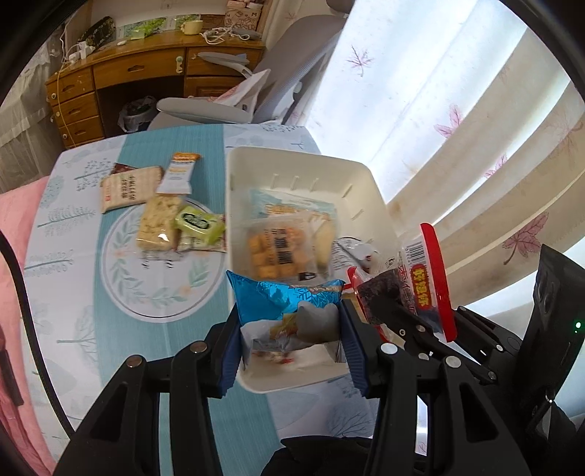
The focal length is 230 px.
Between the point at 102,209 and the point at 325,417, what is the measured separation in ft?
1.551

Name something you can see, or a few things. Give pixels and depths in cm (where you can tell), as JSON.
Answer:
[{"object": "white-orange bar", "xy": [177, 176], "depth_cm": 30.4}, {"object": "green packet", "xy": [199, 222], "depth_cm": 29.1}, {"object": "blue foil snack packet", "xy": [282, 300], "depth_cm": 10.1}, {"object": "grey chair", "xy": [219, 110], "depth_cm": 43.8}, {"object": "puffed rice bar", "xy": [157, 222], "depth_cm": 27.7}, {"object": "patterned tablecloth", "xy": [91, 275]}]

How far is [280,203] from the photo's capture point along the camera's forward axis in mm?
343

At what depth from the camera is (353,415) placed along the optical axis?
26.1 cm

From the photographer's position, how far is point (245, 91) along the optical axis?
0.534 m

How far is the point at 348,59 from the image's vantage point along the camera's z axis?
0.311 m

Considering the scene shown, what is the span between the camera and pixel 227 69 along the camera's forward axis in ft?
2.477

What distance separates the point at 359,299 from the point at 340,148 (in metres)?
0.391

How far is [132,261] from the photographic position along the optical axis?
0.268 metres

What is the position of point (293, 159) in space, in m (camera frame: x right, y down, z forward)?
(0.004, -0.143, 0.344)

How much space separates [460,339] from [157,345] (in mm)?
324

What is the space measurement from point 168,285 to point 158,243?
5.9 cm

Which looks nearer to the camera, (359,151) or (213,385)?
(213,385)

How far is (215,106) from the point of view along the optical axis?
0.435 m

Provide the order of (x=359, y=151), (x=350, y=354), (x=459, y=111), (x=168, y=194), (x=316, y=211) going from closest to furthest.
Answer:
(x=350, y=354)
(x=459, y=111)
(x=168, y=194)
(x=316, y=211)
(x=359, y=151)

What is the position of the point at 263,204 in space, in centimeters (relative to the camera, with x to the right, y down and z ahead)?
(-4.2, -6.8, 34.0)

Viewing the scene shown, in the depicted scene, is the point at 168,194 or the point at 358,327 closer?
the point at 358,327

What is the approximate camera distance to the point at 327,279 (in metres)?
0.287
